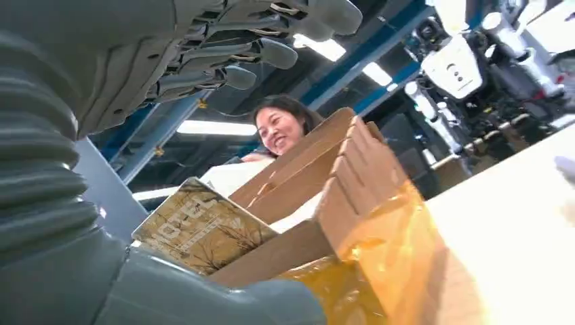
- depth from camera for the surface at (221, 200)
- I'd say 0.111 m.
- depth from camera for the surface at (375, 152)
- I'd say 0.195 m.
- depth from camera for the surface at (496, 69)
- I'd say 1.468 m.
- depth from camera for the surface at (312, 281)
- I'd say 0.108 m.
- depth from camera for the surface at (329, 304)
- I'd say 0.106 m.
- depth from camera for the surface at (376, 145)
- I'd say 0.205 m.
